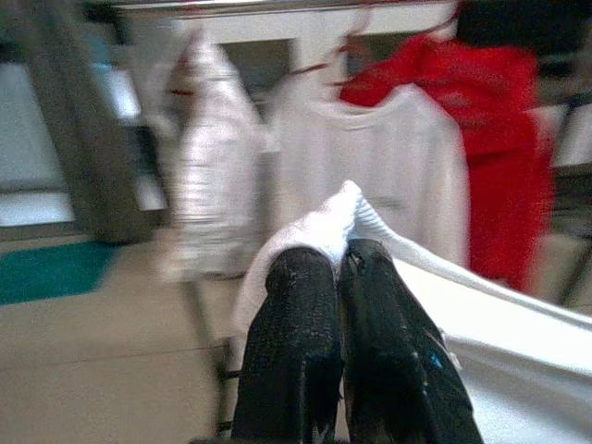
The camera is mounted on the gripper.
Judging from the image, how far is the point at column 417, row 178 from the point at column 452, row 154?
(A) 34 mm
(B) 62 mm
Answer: (B) 62 mm
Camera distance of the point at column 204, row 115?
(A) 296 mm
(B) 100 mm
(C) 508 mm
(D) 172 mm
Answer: (C) 508 mm
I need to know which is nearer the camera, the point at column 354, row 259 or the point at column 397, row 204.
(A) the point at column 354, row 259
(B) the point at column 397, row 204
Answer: (A) the point at column 354, row 259
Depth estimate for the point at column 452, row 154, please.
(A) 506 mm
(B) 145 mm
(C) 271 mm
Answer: (A) 506 mm
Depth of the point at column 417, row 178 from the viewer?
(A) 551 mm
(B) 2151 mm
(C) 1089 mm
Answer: (A) 551 mm
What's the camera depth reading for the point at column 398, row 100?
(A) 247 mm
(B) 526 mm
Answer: (B) 526 mm
